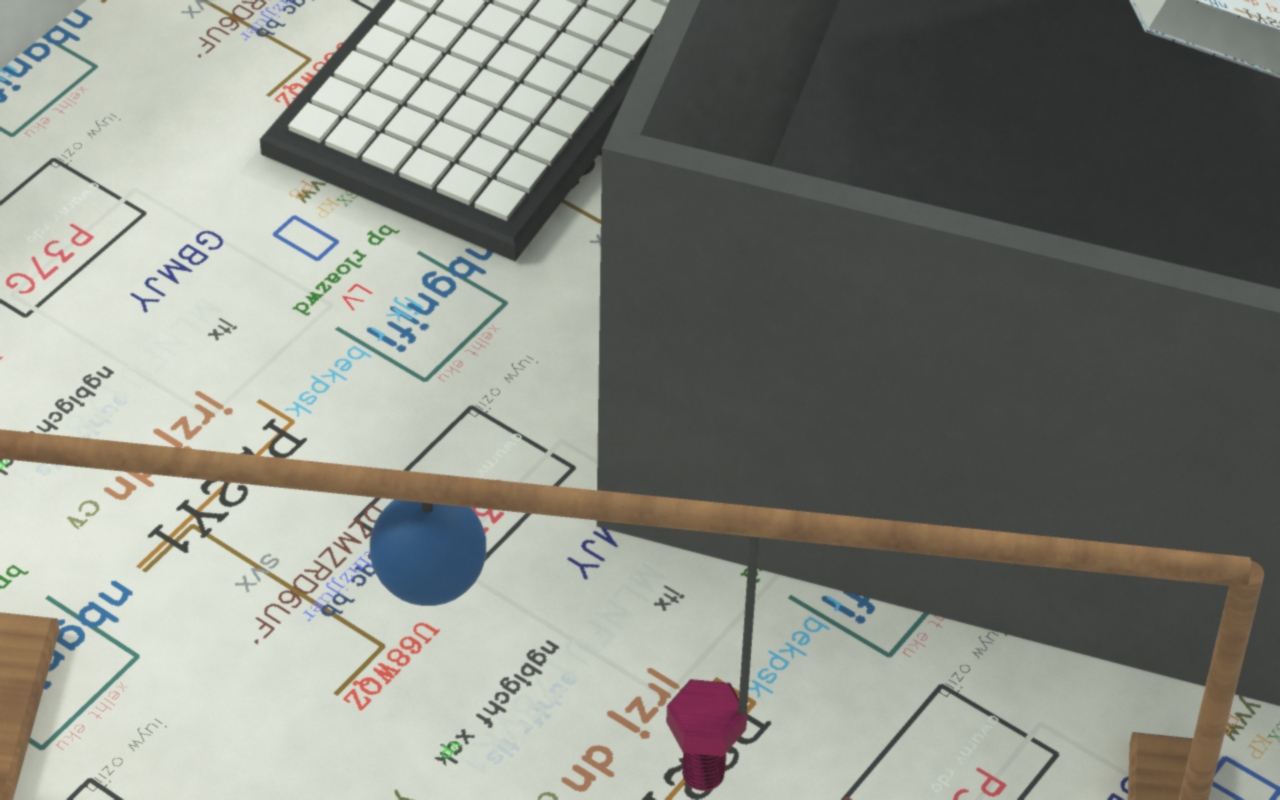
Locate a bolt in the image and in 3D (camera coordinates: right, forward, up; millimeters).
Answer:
(705, 730), at (23, 1264, -116)

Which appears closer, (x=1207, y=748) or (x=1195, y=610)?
(x=1207, y=748)

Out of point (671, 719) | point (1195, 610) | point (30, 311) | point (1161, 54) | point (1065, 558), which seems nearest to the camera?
point (1065, 558)

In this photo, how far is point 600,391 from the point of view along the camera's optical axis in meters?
1.396

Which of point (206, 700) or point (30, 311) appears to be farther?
point (30, 311)

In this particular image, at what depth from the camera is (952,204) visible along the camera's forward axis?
1577 millimetres

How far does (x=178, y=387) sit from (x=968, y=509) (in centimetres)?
34.7

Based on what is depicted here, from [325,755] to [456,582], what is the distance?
0.206 m

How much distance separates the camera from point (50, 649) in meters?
1.407

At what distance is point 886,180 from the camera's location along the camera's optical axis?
1.586 metres

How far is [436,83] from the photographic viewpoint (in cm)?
160.5

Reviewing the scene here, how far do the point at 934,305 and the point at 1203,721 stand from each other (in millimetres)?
181

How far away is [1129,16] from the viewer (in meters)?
1.656

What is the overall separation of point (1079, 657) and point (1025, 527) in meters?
0.076

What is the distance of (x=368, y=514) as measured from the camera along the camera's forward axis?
4.802 feet

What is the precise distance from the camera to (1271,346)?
4.139ft

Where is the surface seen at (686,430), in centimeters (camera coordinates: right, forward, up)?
(1.8, 139.7, -1.2)

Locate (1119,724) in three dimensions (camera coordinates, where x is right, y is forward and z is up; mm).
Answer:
(187, 1403, -127)
